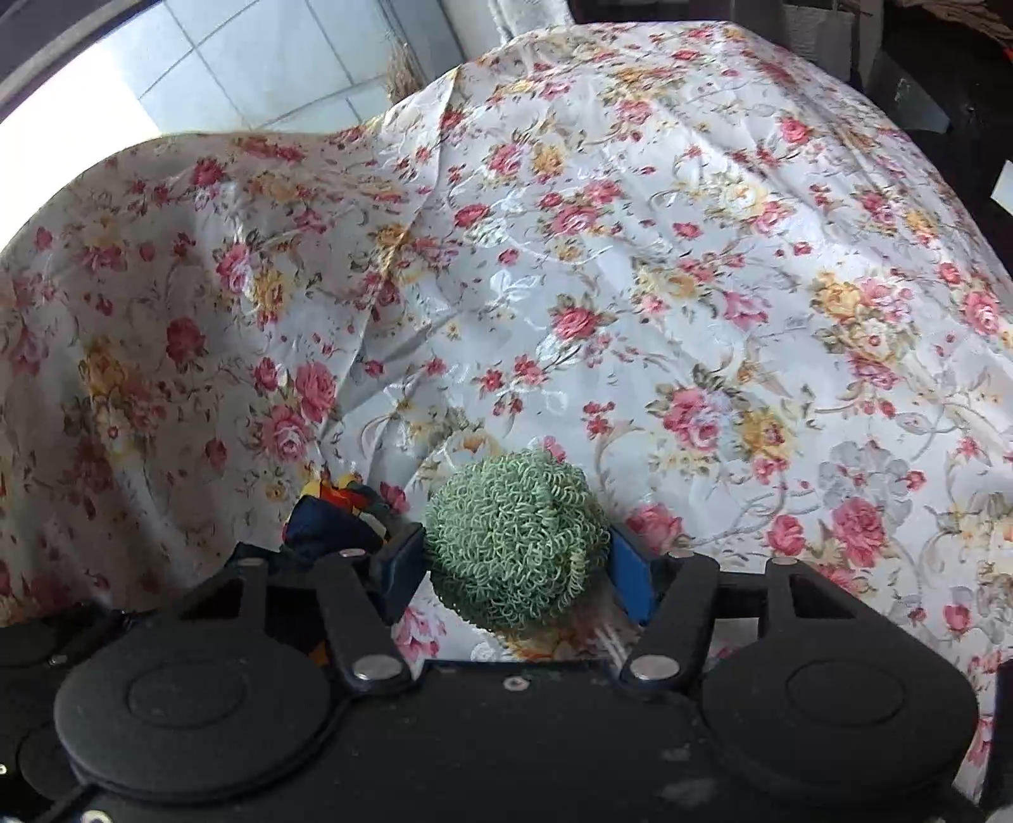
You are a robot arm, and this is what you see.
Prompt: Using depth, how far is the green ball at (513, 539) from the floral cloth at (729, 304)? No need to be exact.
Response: roughly 6 inches

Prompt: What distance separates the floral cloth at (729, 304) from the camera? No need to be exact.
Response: roughly 8 inches

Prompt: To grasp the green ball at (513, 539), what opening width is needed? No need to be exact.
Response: roughly 2 inches

